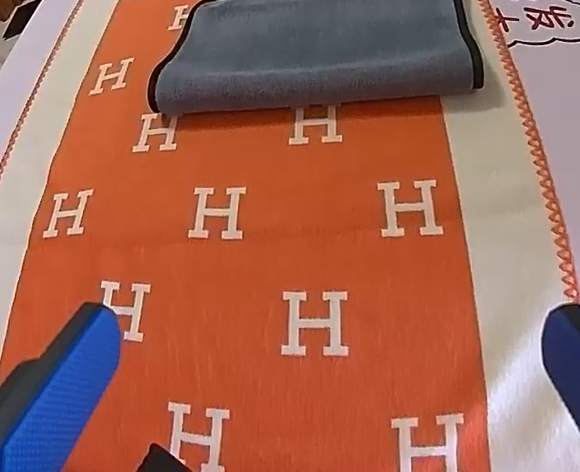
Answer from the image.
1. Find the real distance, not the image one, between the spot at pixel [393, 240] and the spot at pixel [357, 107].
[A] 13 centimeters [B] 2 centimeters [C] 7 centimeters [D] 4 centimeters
A
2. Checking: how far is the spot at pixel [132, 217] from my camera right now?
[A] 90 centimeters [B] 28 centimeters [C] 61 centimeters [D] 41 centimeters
D
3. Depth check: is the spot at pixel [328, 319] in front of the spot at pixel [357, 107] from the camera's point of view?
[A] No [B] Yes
B
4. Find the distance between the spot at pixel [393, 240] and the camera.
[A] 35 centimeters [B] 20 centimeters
A
